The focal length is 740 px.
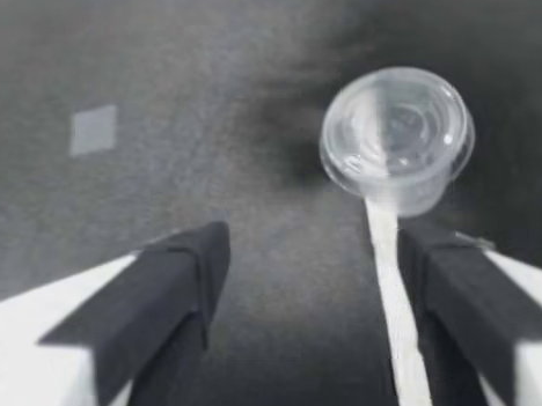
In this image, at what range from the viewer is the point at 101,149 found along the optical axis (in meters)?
0.288

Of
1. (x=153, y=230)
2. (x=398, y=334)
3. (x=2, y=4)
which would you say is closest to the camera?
(x=398, y=334)

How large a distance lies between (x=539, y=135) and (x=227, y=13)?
13.8cm

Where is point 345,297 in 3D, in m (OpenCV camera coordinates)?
(0.023, 0.030, 0.229)

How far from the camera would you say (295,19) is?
29.8 cm

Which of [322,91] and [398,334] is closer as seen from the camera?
[398,334]

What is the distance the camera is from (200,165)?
0.890ft

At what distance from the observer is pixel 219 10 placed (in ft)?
1.024

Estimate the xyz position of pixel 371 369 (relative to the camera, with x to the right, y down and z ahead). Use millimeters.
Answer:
(29, 49, 215)

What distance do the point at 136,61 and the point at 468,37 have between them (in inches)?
5.25

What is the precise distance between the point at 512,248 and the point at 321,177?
0.225 feet

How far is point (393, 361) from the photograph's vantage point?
21.4 centimetres

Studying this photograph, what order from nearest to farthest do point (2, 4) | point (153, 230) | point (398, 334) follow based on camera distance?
point (398, 334), point (153, 230), point (2, 4)

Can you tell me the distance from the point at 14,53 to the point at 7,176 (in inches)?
2.67

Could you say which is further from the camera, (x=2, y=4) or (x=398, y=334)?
(x=2, y=4)

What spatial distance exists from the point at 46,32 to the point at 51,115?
49mm

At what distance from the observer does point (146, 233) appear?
262mm

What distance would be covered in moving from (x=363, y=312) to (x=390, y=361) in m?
0.018

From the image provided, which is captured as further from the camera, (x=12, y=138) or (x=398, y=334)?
(x=12, y=138)

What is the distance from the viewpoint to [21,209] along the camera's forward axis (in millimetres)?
283

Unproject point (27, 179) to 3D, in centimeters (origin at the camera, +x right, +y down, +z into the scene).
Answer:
(-9.4, -0.9, 29.0)

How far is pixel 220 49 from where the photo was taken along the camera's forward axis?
30.1 cm

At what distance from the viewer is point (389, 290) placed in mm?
226
